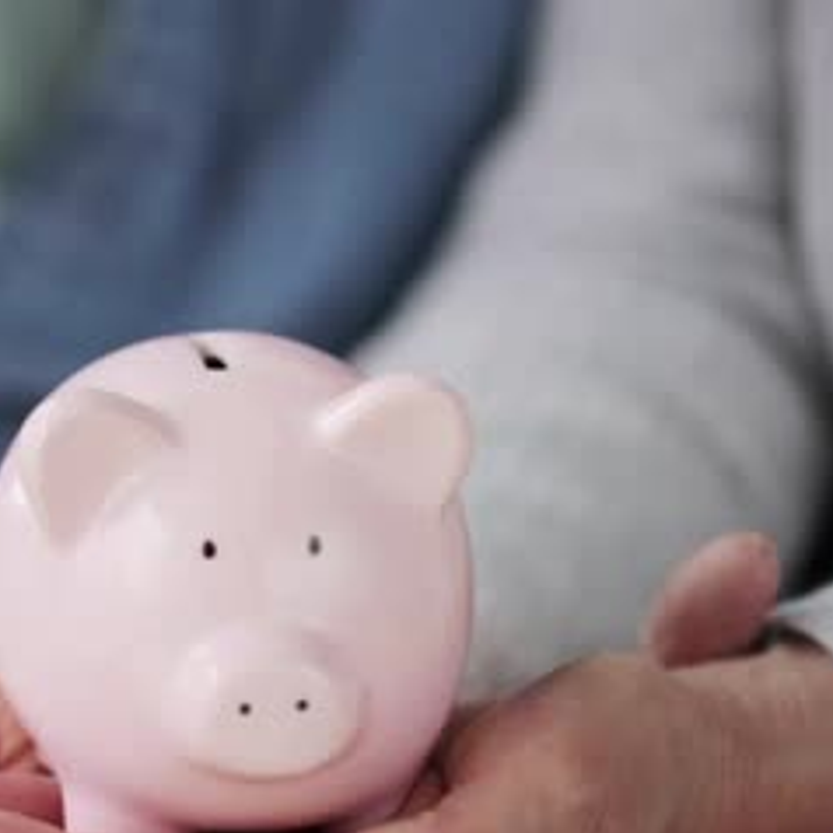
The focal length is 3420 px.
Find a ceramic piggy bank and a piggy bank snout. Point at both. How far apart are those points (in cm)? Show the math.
Ceramic piggy bank: pixel (229, 586), depth: about 72.0 cm
Piggy bank snout: pixel (264, 708), depth: about 71.6 cm
Difference across the image: about 2.7 cm
Depth difference = 72.0 - 71.6 = 0.4 cm
Distance = sqrt(difference across the image^2 + depth difference^2) = sqrt(2.7^2 + 0.4^2) = 2.7 cm
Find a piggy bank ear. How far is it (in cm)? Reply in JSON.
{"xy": [85, 456], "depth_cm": 72.5}
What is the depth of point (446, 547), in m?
0.74
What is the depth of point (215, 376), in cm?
74.2
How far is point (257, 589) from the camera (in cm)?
72.0
